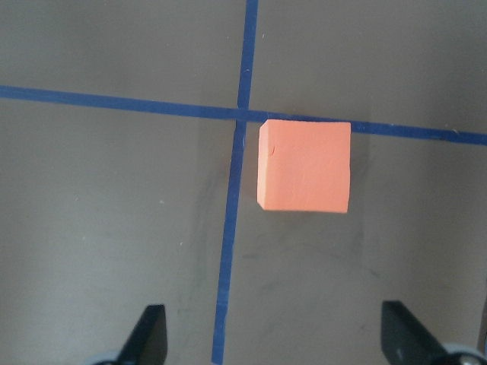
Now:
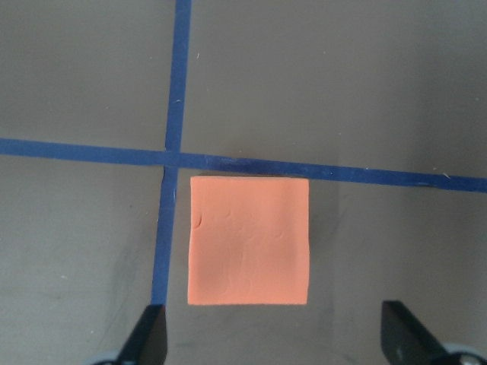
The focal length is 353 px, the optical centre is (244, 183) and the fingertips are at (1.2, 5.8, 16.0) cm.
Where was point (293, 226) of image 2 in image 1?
[339, 156]
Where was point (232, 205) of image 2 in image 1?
[296, 140]
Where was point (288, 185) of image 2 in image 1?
[336, 127]
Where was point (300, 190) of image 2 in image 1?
[344, 131]
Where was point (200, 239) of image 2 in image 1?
[273, 163]
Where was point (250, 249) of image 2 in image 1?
[308, 171]
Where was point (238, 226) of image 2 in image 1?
[300, 155]
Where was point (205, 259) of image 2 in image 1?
[276, 178]
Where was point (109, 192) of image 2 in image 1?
[194, 138]
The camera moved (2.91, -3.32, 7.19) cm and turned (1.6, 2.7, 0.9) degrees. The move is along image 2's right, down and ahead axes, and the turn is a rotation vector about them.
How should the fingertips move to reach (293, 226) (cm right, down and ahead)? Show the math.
Same point in image 1: (339, 156)
Lens distortion: small
With the camera's turn undone = (339, 156) rotated by (-1.6, -2.7, -0.9) degrees = (321, 165)
Parallax in y = 165 - 226 = -61 px
Pixels from centre = 165 - 183 = -18 px
Depth = (focal length * move down - pixels from centre * move ahead) / parallax = (353 * (-3.32) - (-18) * 7.19) / (-61) = (-1171.96 - (-129.42)) / (-61) = -1042.54 / (-61) = 17.1 cm
Right of the camera = (x - centre x) * depth / focal length = (293 - 244) * 17.1 / 353 = 2.4 cm
Down from the camera = (y - centre y) * depth / focal length = (226 - 183) * 17.1 / 353 = 2.1 cm
From the fingertips = (right, down, depth) - fingertips = (2.4, 2.1, 17.1) - (1.2, 5.8, 16.0) = (1.2, -3.7, 1.1) cm
Would closing now pinch that exact spot? no
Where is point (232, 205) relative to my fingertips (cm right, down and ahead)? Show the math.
Same point in image 1: (296, 140)
Lens distortion: small
With the camera's turn undone = (296, 140) rotated by (-1.6, -2.7, -0.9) degrees = (278, 150)
Parallax in y = 150 - 205 = -55 px
Pixels from centre = 150 - 183 = -33 px
Depth = (focal length * move down - pixels from centre * move ahead) / parallax = (353 * (-3.32) - (-33) * 7.19) / (-55) = (-1171.96 - (-237.27)) / (-55) = -934.69 / (-55) = 17.0 cm
Right of the camera = (x - centre x) * depth / focal length = (232 - 244) * 17.0 / 353 = -0.6 cm
Down from the camera = (y - centre y) * depth / focal length = (205 - 183) * 17.0 / 353 = 1.1 cm
From the fingertips = (right, down, depth) - fingertips = (-0.6, 1.1, 17.0) - (1.2, 5.8, 16.0) = (-1.8, -4.7, 1.0) cm
Would closing now pinch that exact spot? no
